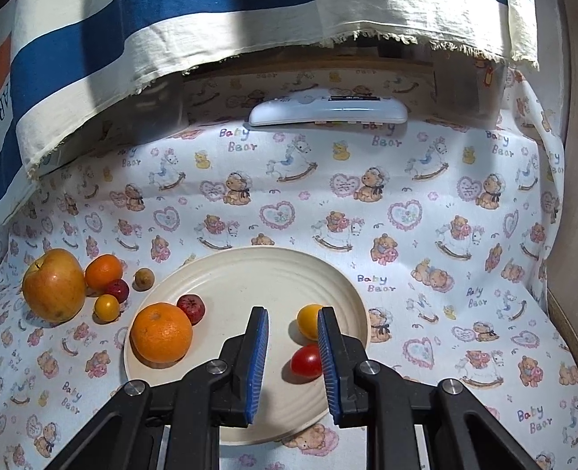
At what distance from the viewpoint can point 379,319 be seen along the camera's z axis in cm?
21.7

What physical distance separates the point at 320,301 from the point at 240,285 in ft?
0.257

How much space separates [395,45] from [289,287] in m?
0.455

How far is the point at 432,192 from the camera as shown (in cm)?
24.5

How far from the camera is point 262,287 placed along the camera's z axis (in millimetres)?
253

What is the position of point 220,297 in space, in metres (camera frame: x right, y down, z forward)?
(-0.064, 0.058, 0.246)

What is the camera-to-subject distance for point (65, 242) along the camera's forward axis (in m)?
0.332

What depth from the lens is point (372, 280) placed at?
0.259 m

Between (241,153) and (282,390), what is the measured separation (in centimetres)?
20.2

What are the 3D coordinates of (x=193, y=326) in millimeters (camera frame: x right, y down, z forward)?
(-83, 79, 219)

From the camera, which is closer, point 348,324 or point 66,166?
point 348,324

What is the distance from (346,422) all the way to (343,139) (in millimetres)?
217

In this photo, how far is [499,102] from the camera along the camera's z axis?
194 millimetres

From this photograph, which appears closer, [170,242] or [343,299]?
[343,299]

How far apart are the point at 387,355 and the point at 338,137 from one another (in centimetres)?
18.5

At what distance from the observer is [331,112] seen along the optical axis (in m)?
0.210

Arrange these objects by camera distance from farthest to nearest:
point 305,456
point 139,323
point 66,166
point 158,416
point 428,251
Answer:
1. point 66,166
2. point 428,251
3. point 139,323
4. point 305,456
5. point 158,416

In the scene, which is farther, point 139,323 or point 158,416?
point 139,323

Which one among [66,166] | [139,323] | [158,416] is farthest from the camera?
[66,166]

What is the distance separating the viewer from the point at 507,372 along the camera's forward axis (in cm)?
15.3

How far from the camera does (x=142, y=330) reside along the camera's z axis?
17.0 cm

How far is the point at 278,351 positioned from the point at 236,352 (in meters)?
0.120

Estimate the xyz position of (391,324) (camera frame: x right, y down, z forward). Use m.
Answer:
(0.085, 0.074, 0.210)
